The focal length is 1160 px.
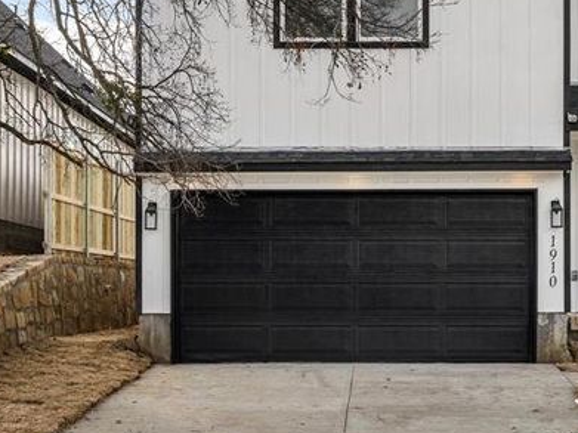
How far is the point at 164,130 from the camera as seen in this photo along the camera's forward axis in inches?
490

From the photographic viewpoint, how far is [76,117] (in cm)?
2024

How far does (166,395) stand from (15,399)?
1.76 meters

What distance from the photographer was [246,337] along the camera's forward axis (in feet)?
48.8

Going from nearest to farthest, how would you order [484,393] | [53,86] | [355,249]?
[53,86], [484,393], [355,249]

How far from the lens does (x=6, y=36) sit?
17.0 metres

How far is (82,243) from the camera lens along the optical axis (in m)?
18.0

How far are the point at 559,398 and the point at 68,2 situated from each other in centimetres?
673

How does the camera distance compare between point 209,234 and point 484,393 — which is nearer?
point 484,393

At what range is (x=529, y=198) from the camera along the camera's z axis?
14439 mm

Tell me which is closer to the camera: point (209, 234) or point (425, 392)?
point (425, 392)

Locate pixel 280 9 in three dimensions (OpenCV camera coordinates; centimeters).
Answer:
(-11, -245, 1370)

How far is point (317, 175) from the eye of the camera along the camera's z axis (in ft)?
47.7

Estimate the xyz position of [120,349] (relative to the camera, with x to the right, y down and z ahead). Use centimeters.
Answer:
(-205, 162, 1474)

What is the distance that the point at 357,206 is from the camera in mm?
14733

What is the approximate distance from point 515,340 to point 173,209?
15.1 ft

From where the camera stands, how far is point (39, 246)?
64.4 ft

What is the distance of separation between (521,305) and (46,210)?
21.8 feet

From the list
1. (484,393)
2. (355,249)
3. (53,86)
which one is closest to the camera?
(53,86)

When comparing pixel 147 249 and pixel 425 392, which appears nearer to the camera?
pixel 425 392

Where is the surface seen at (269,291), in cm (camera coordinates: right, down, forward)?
(-23, 95, 1485)

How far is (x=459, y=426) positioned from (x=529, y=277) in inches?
152

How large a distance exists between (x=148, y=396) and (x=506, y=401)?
374cm
